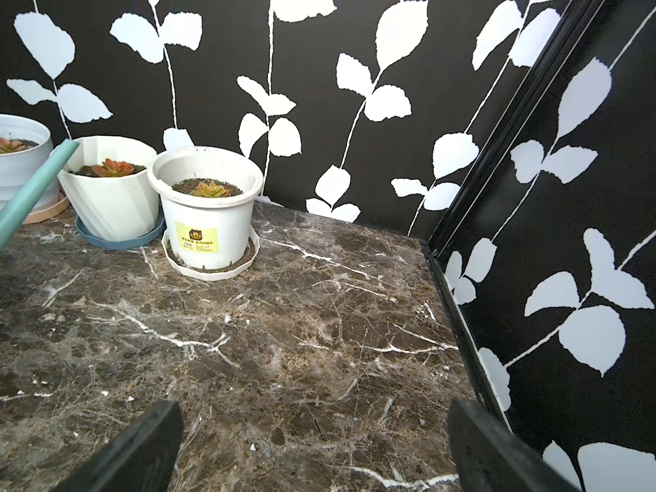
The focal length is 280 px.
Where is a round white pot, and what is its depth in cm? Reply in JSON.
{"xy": [206, 222], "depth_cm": 40.5}
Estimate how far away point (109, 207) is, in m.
0.41
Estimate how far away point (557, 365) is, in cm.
39.8
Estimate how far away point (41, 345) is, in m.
0.33
